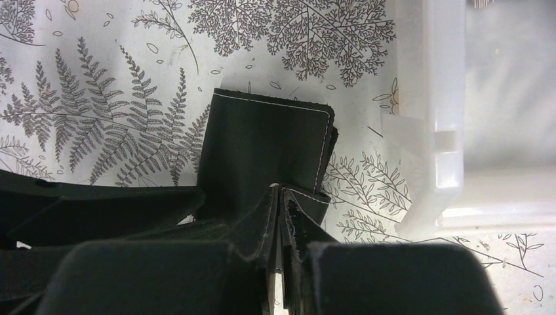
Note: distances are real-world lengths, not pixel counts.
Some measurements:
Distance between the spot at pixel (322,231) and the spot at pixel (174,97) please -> approx. 137 millimetres
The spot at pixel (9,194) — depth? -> approx. 120 millimetres
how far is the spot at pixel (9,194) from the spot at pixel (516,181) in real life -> approx. 248 millimetres
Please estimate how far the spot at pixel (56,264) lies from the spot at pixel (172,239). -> approx. 43 millimetres
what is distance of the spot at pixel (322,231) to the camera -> approx. 90 millimetres
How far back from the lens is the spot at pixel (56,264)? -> approx. 102 millimetres
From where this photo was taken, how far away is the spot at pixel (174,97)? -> approx. 180 millimetres
